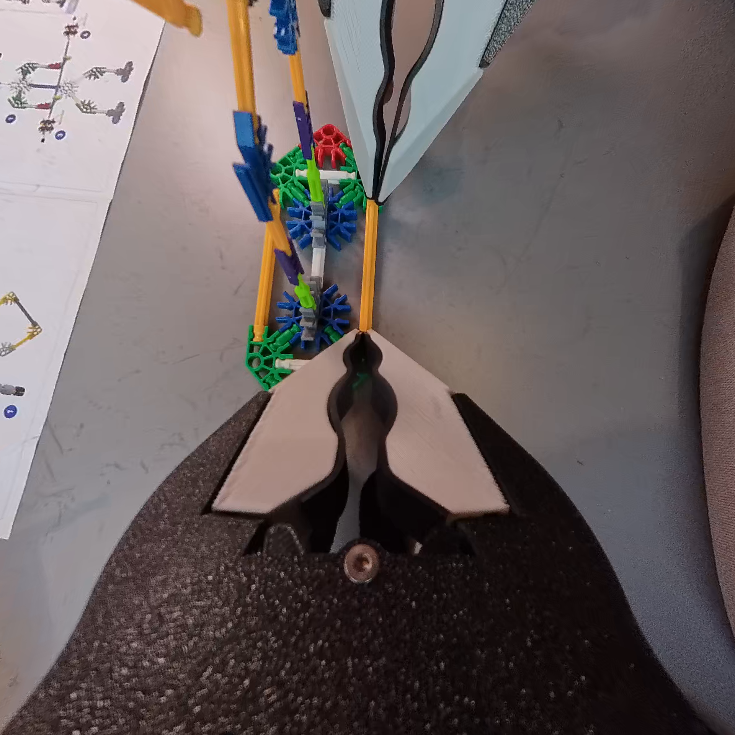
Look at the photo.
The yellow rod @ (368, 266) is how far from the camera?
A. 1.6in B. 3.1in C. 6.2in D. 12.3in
C
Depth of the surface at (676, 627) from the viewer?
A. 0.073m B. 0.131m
B
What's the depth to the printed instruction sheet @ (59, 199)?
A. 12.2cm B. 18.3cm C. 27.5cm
B
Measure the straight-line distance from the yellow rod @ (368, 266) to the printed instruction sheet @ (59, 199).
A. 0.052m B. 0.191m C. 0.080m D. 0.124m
B
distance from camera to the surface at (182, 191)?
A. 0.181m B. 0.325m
A
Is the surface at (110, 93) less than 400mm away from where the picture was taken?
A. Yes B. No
A
